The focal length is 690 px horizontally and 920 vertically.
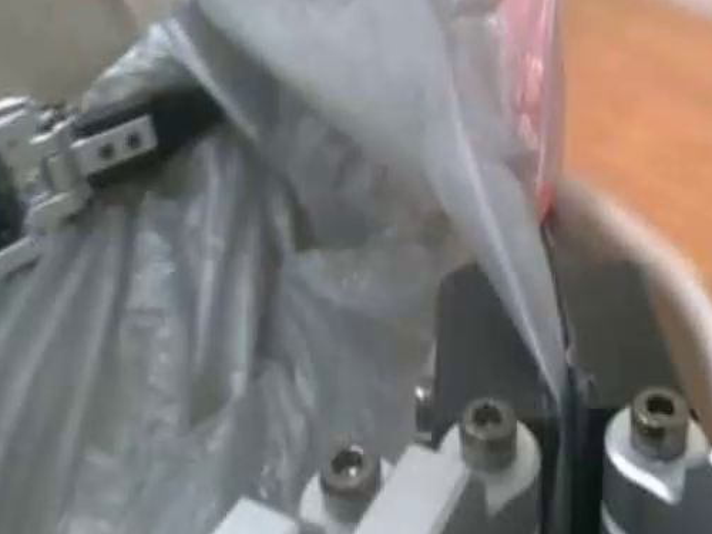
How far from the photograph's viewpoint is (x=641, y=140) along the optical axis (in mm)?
420

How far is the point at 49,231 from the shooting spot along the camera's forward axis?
0.773ft

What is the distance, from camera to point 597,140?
41.6 centimetres

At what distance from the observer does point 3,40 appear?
33.1 cm

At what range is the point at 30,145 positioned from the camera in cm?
23.0

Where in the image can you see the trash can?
(695,323)
